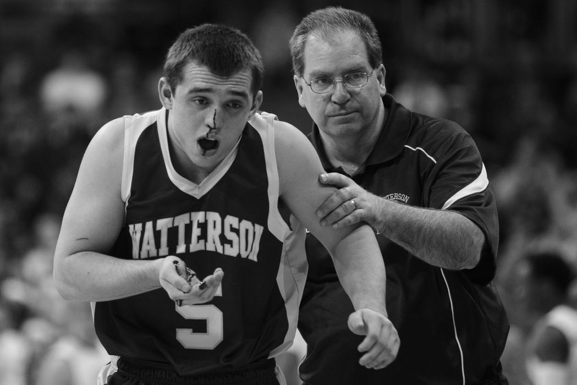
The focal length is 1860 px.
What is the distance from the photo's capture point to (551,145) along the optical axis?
69.2ft

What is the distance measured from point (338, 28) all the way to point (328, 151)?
2.14 ft

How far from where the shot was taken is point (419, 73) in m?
22.5

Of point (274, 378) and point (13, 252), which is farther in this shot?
point (13, 252)

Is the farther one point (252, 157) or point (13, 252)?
point (13, 252)

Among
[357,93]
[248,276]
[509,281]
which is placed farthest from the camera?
[509,281]

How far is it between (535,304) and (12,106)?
1347 cm

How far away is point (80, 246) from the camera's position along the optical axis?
23.9 feet

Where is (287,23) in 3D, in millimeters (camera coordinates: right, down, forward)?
(-15, -2298, 25266)

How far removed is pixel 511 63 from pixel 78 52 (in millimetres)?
5906

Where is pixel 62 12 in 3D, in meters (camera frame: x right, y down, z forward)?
(-3.45, -2.76, 28.47)

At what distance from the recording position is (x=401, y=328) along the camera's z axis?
8.59 m

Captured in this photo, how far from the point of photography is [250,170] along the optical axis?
25.1 feet

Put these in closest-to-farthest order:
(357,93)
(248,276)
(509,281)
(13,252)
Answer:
(248,276), (357,93), (509,281), (13,252)

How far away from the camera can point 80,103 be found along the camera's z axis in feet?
81.6

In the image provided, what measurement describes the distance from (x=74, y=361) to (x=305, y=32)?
811cm

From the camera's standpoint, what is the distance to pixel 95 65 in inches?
1014

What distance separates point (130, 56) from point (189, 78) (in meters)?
19.5

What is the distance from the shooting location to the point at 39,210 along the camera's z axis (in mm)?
23594

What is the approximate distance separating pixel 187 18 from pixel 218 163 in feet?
60.5

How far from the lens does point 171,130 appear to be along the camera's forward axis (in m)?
7.69

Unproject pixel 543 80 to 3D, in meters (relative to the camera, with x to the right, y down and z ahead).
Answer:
(3.22, -1.41, 23.50)

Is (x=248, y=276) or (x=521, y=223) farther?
(x=521, y=223)
